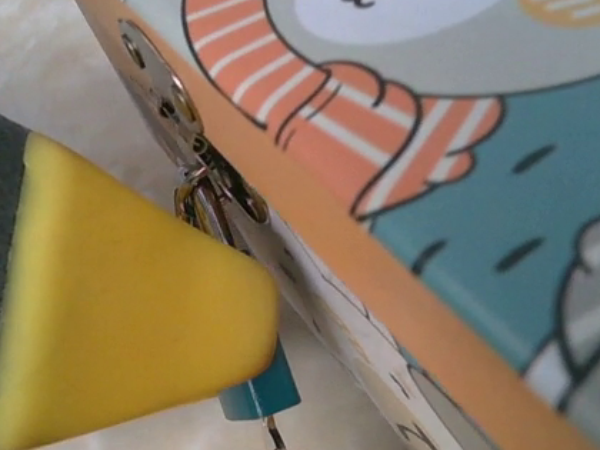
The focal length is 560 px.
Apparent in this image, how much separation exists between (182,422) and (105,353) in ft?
0.295

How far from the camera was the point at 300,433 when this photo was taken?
0.425ft

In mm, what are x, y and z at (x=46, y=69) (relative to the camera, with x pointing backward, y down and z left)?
(-258, -71, 116)

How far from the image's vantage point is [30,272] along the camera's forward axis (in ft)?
0.190

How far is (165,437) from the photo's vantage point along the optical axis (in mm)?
142

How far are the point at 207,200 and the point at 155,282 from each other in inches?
1.12

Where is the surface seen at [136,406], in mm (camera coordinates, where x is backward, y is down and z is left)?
(-63, 21, 19)

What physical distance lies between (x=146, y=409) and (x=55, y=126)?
19.8cm

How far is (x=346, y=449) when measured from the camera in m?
0.124

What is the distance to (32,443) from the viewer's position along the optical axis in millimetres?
55

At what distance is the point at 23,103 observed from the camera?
0.251 metres

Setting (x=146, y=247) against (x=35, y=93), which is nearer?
(x=146, y=247)

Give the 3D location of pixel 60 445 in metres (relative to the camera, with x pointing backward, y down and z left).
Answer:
(-0.153, 0.063, 0.068)

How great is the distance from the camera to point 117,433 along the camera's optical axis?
148mm

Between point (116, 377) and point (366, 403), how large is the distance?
0.079 meters

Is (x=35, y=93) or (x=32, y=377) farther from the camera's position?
(x=35, y=93)

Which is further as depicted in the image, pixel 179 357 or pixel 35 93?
pixel 35 93

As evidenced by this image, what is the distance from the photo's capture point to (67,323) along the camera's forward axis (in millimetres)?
59

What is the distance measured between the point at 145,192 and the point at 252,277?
12.3cm

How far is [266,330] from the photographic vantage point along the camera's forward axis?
79 millimetres
